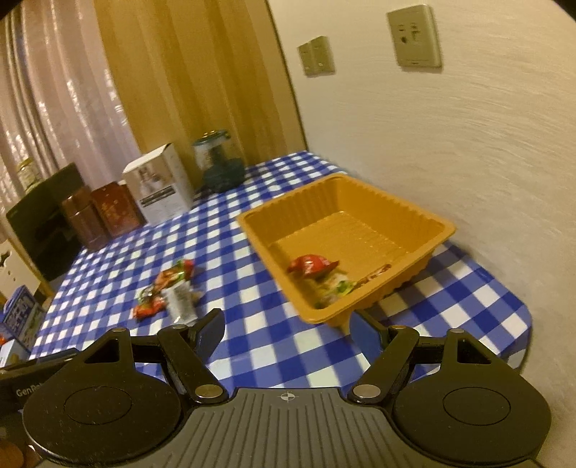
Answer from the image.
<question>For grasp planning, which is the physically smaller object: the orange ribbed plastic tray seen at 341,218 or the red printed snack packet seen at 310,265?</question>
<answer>the red printed snack packet</answer>
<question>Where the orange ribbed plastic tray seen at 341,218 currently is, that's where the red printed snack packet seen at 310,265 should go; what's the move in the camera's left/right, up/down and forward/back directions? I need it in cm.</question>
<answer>6.6 cm to the right, 7.6 cm up, 12.7 cm forward</answer>
